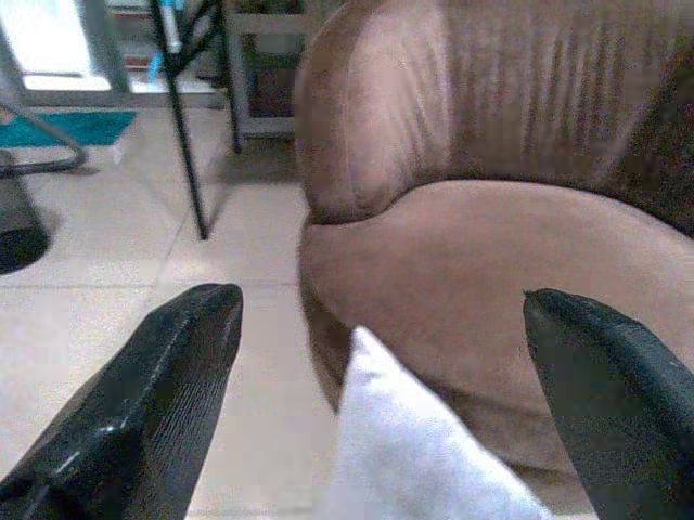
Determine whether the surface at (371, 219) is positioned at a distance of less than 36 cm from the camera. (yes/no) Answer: no
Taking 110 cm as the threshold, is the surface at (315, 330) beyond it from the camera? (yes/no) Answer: no
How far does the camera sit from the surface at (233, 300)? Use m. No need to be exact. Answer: 0.10 m
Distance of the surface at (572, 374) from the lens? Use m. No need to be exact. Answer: 0.08 m
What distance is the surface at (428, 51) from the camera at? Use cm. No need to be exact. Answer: 75 cm
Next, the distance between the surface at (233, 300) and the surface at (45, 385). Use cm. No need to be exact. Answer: 103 cm
